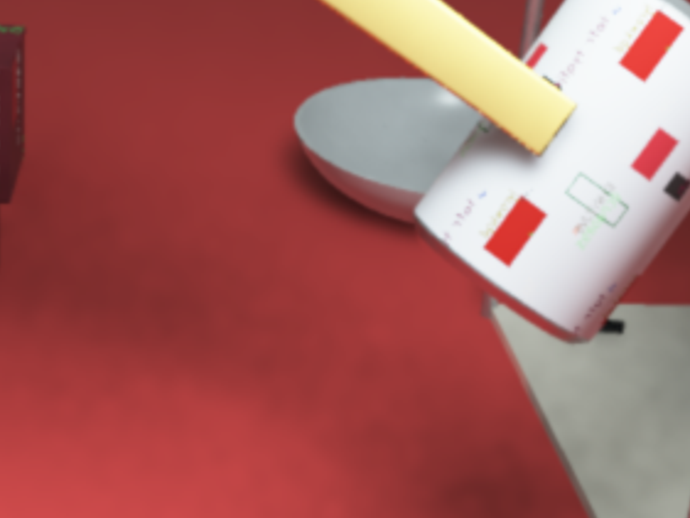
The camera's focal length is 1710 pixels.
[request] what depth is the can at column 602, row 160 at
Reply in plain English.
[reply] 20.9 inches, roughly.
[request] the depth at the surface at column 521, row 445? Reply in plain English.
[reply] About 31.8 inches.
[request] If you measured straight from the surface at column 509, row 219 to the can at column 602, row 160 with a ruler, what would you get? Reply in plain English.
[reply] Straight line: 1.4 inches.
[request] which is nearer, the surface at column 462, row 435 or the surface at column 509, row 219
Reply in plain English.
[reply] The surface at column 509, row 219 is nearer the lens.
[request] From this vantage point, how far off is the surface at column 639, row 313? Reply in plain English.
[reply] 36.5 inches, roughly.
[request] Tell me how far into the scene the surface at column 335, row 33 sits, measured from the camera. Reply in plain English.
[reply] That's 51.7 inches.
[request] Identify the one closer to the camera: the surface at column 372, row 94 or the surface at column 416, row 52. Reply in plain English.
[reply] It's the surface at column 416, row 52.
